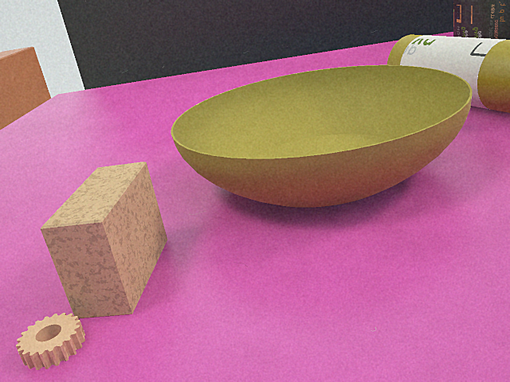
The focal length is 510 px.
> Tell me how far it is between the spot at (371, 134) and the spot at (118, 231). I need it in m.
0.202
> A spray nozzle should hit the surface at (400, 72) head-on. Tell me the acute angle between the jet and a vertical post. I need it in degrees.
83
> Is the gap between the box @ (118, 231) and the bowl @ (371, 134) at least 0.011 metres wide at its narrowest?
yes
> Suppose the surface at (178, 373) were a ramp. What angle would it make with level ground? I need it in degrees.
0
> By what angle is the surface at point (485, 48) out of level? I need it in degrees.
29
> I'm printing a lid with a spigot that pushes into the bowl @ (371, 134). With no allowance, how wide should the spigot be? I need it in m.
0.169
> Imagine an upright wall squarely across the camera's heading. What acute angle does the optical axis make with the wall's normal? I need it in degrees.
24
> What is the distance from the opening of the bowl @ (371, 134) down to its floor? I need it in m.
0.040
